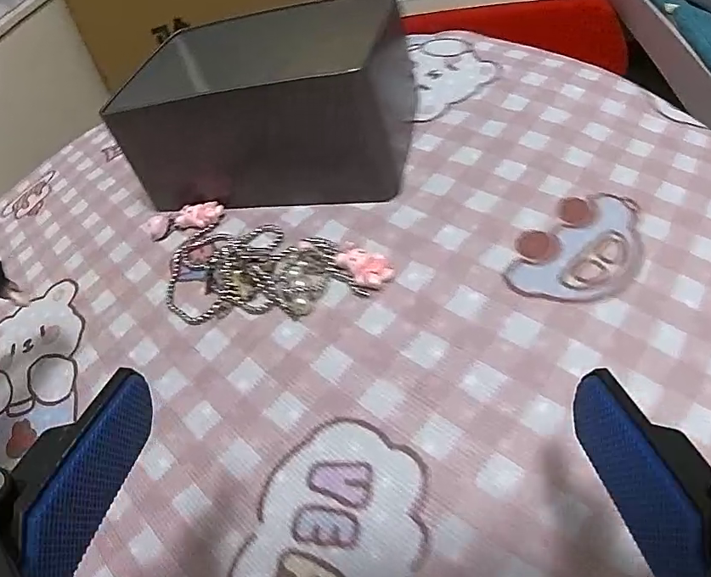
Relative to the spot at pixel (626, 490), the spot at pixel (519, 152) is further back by 15 cm.
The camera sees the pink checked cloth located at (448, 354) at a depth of 18 cm.
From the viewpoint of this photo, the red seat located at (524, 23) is 115 cm away.
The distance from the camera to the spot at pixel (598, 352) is 17 cm.
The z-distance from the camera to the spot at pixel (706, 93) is 76 cm.
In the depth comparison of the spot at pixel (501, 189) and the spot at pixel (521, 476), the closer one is the spot at pixel (521, 476).
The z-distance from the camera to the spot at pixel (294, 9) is 26 cm.
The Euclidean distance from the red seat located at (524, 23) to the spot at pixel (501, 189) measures 116 cm.
